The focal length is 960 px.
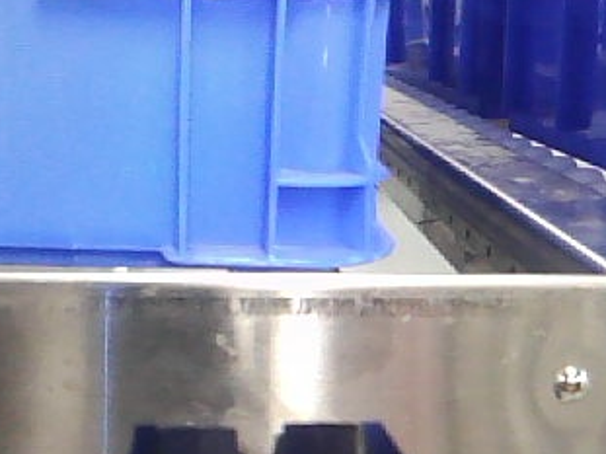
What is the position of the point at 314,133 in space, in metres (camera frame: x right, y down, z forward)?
(0.003, -0.027, 0.279)

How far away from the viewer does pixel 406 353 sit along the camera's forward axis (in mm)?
255

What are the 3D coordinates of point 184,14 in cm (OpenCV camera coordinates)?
(-3.3, -5.9, 26.5)

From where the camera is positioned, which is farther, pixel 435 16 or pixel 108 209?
pixel 435 16

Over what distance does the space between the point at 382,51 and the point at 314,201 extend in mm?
52

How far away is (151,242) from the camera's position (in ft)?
0.914

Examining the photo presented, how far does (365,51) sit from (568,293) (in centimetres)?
8.8

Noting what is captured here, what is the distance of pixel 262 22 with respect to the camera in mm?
271

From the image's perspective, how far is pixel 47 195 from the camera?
0.899 feet

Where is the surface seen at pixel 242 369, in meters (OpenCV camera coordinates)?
(-0.016, 0.039, 0.261)

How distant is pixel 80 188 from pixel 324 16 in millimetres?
85

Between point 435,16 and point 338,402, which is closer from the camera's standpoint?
point 338,402

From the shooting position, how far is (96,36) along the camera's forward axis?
26.7 centimetres

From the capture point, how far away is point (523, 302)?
24.8 cm

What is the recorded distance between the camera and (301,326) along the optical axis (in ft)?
0.865

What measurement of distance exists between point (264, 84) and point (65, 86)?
0.056 metres

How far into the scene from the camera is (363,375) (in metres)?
0.256

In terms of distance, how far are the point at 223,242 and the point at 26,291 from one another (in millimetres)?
58

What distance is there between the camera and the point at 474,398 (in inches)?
9.80

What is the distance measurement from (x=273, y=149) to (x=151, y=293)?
0.177 ft

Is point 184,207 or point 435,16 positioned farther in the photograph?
point 435,16
